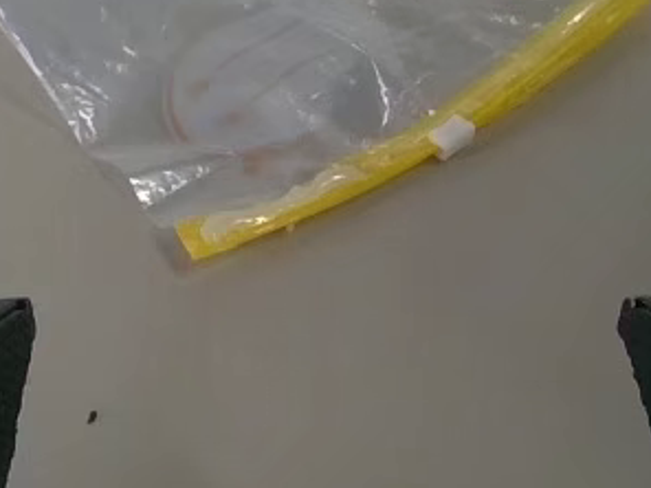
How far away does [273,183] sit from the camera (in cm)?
20.8

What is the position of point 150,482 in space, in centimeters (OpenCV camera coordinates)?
(-2.9, 4.0, 14.1)

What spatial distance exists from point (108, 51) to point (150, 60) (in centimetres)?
1.4

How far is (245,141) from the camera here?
0.709ft

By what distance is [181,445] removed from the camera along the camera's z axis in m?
0.150

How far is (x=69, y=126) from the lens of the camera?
0.211m

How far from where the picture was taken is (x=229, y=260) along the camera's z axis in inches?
7.49

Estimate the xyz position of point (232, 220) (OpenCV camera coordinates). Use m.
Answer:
(-0.021, -0.005, 0.196)

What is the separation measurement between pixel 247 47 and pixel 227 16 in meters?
0.013

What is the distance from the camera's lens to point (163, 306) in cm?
17.8

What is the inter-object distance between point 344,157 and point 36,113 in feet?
0.254

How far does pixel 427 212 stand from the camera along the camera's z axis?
20.7cm

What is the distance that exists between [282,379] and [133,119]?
85 mm

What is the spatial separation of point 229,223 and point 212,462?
2.50 inches

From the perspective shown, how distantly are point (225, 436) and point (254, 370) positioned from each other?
0.059 ft

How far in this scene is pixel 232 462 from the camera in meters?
0.149

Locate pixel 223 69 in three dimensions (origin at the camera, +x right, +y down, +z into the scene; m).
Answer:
(-0.027, -0.047, 0.233)

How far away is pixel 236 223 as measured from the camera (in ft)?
0.642
